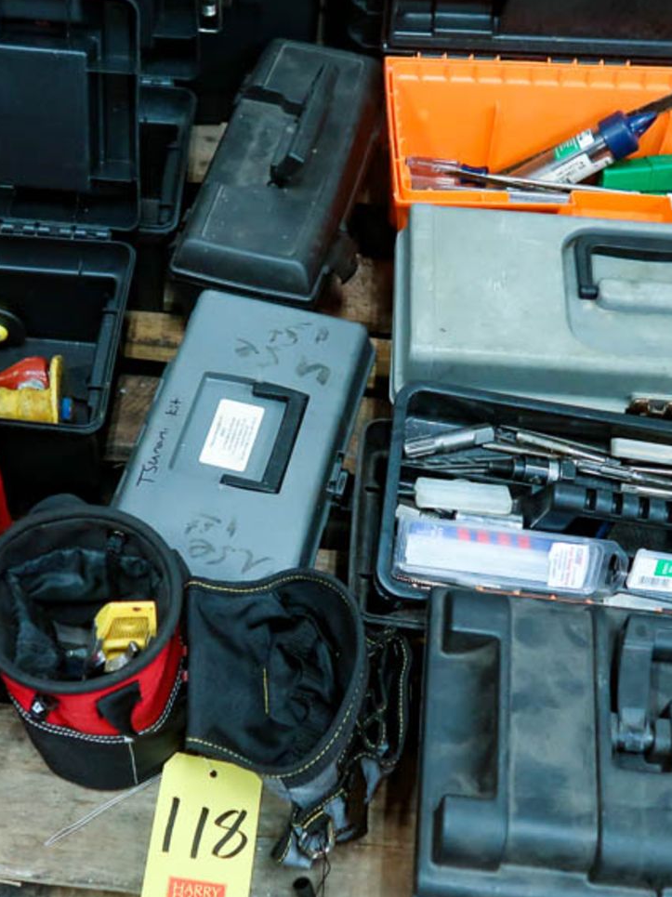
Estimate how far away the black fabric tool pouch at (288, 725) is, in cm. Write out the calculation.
Endpoints: (301, 571), (301, 869)
Physical size ≈ 30.0 cm
Apparent size = 869 - 571 = 298 px
Focal length ≈ 1170 px
Depth = focal length × physical size / apparent size = 1170 × 30.0 / 298 = 117.8 cm
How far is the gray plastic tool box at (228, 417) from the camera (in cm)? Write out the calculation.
Endpoints: (283, 304), (201, 578)
Physical size ≈ 32.4 cm
Apparent size = √((283 - 201)² + (578 - 304)²) = 286 px
Depth = focal length × physical size / apparent size = 1170 × 32.4 / 286 = 132.5 cm
